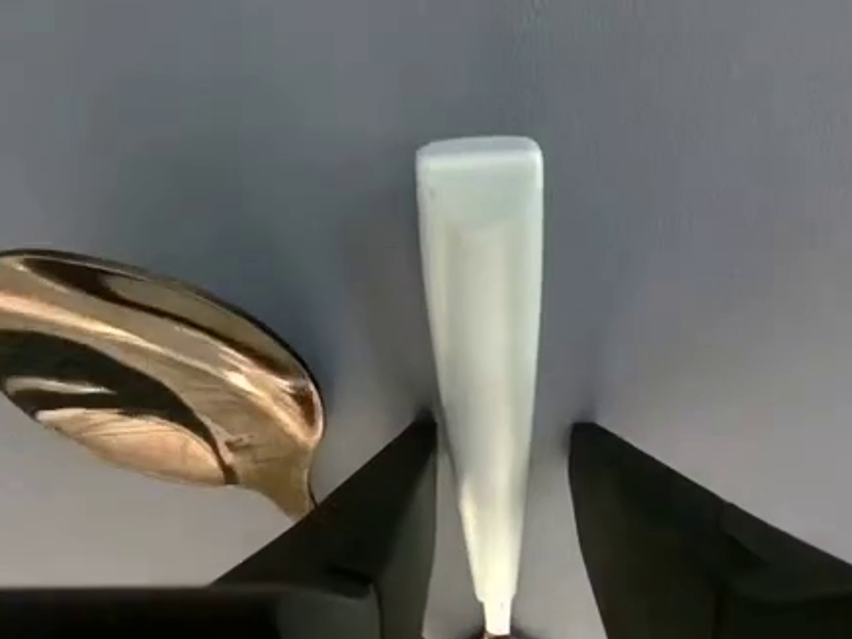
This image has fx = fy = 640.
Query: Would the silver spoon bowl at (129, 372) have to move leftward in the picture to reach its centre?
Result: No.
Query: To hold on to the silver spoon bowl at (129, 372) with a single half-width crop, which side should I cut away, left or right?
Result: Right.
